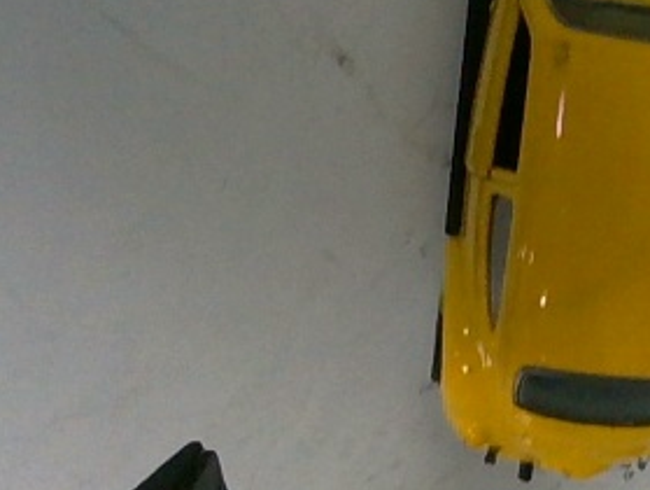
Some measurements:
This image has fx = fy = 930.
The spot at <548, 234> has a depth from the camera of 4.5 in.
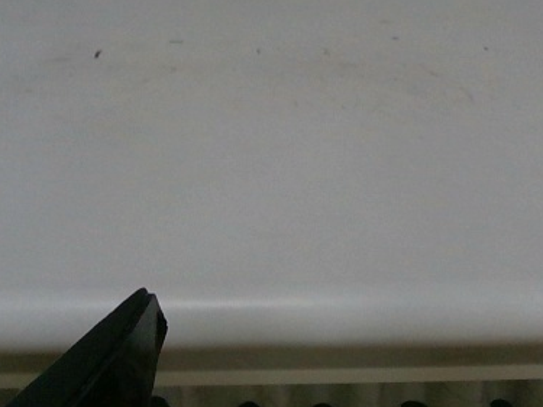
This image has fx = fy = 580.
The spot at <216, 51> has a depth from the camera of 19.2 in.
